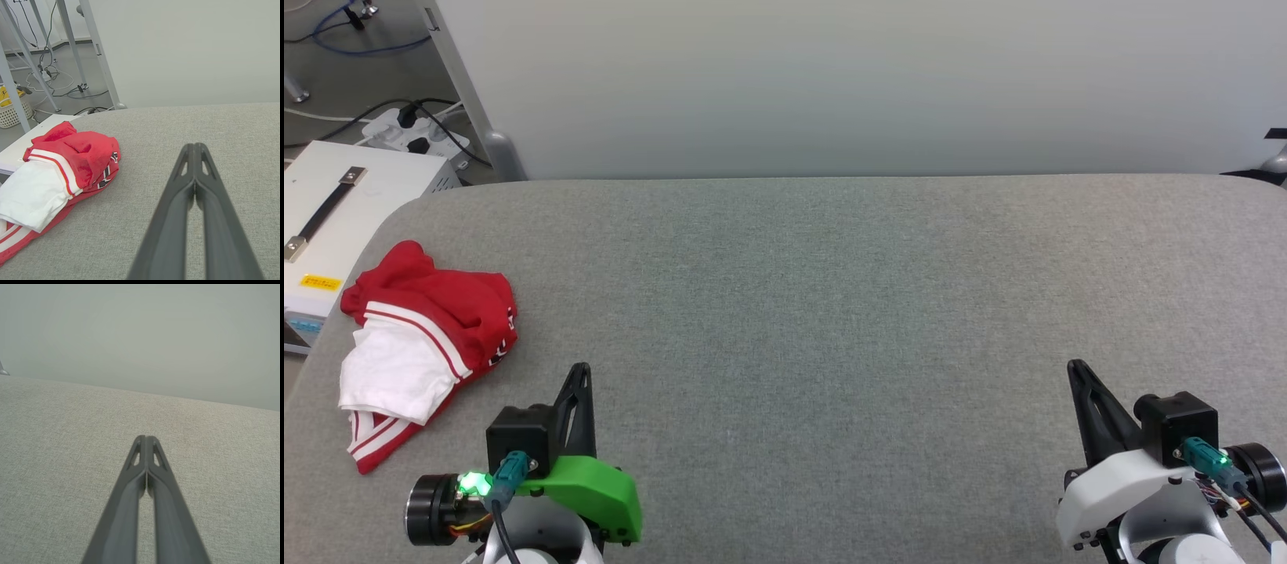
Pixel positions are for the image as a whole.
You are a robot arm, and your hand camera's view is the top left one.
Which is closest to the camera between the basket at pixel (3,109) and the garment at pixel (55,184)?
garment
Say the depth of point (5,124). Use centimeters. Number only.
138
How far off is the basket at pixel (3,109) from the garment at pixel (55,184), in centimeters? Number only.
127
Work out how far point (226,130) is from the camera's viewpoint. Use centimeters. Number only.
33
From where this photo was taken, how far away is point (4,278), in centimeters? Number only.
25
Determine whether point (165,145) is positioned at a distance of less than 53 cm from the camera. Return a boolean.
True
